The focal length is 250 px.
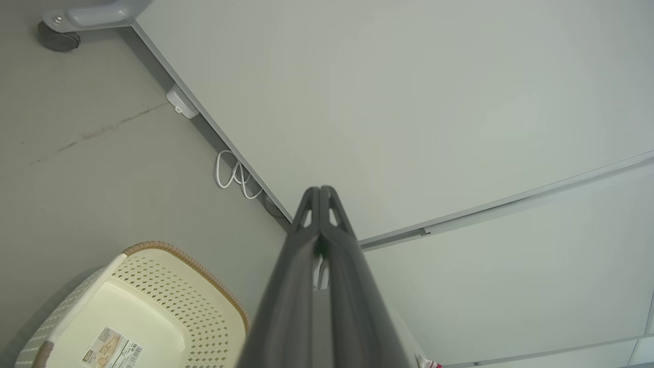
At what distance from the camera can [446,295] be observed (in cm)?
108.3

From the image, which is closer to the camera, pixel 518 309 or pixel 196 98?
pixel 196 98

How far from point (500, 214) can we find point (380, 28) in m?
0.713

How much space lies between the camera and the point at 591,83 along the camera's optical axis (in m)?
0.584

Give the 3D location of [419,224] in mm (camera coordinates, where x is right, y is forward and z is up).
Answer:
(333, 890, -173)

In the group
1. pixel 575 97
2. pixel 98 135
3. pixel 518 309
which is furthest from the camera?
pixel 518 309

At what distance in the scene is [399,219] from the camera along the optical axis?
2.900ft

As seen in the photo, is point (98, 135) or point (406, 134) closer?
point (98, 135)

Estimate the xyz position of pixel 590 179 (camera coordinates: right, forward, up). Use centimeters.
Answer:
(80.6, 72.2, -1.0)

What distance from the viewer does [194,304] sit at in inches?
18.53

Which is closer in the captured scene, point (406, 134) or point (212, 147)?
point (406, 134)

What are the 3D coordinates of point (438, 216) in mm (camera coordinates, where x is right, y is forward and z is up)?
(389, 864, -140)

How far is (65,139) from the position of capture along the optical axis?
0.442m

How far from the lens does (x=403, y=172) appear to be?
77.5cm

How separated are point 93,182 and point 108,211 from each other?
6.2 cm

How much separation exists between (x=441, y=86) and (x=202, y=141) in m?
0.701

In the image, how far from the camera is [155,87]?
675 millimetres

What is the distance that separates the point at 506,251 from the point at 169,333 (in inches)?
42.20

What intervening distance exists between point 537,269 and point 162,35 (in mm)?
1471

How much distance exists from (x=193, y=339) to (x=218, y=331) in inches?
2.39

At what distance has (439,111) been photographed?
660mm

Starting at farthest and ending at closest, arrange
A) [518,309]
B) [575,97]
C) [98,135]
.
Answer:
[518,309]
[575,97]
[98,135]

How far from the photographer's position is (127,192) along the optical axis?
51.3 cm
